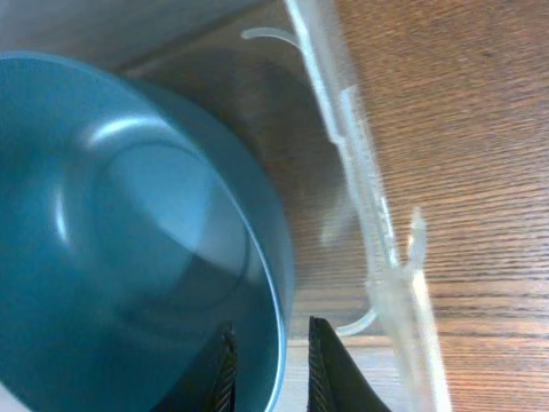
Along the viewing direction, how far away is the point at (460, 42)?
13.1 cm
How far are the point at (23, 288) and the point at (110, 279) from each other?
4.5 cm
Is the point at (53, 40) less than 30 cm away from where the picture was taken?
Yes
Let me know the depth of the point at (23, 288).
20.1 cm
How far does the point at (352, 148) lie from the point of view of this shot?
15.5 cm
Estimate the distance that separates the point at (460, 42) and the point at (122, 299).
21.1 cm
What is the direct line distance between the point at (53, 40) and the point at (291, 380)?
22.3 cm
